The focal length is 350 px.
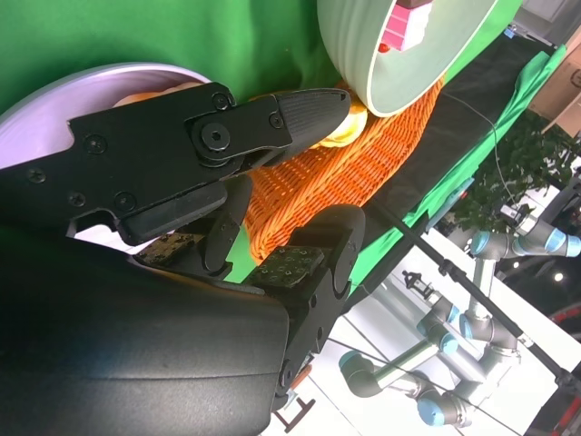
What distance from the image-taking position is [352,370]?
1.535m

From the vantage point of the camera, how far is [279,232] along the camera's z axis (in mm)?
466

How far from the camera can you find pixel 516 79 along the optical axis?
3.629 ft

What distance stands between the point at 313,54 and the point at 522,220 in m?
1.218

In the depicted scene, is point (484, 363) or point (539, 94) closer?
point (484, 363)

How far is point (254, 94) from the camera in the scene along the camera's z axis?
0.307 m

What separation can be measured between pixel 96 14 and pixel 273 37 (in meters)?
0.137

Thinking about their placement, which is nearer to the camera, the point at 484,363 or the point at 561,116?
the point at 484,363

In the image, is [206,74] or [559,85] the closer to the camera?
[206,74]

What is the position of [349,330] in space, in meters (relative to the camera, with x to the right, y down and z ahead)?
(0.324, 0.665, 2.078)

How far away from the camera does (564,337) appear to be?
1883 mm

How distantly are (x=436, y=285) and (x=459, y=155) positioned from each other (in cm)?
129.9

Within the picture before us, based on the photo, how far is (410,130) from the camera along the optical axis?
0.487m

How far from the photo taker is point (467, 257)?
2088mm

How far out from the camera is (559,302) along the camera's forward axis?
5.471 meters

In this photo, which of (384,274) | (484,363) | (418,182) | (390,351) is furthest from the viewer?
(390,351)

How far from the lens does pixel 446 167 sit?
103.3 cm

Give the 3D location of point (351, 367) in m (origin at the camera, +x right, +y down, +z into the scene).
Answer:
(0.254, 0.663, 1.552)

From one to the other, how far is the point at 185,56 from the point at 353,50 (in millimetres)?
111

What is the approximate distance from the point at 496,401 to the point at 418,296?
33.69 inches

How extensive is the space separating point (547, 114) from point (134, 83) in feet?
8.824

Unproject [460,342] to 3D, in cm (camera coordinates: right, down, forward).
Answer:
(82.3, 62.1, 173.1)

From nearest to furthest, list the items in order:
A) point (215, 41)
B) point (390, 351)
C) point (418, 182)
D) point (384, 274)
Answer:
point (215, 41)
point (418, 182)
point (384, 274)
point (390, 351)
